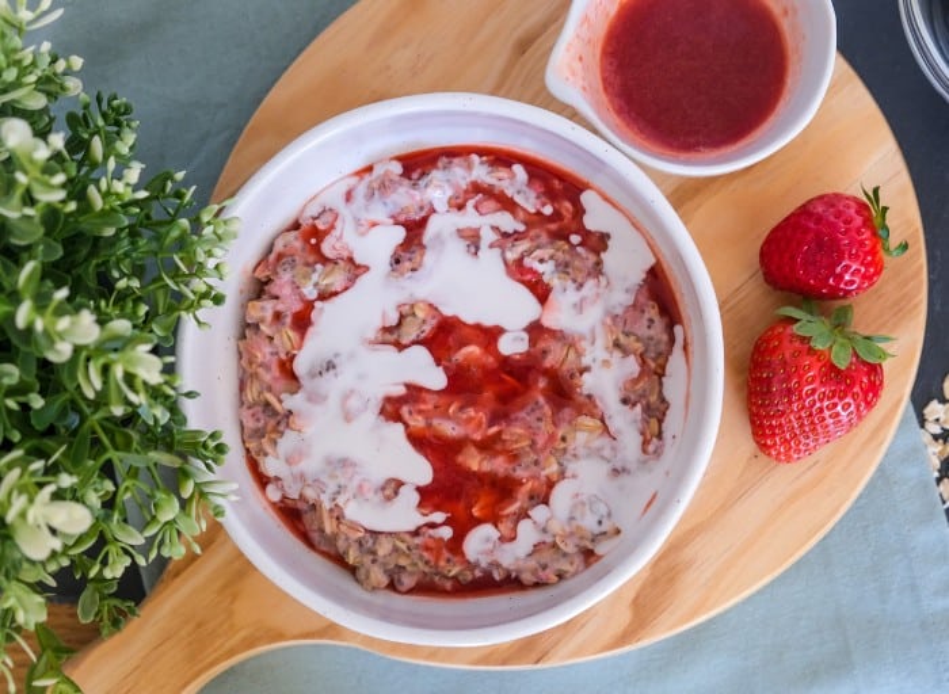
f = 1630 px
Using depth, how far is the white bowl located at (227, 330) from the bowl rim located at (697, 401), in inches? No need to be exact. It comes to 5 inches.
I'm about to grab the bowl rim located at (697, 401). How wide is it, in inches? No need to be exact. roughly 6 inches
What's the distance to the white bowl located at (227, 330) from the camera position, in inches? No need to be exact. It's roughly 18 inches from the lens.
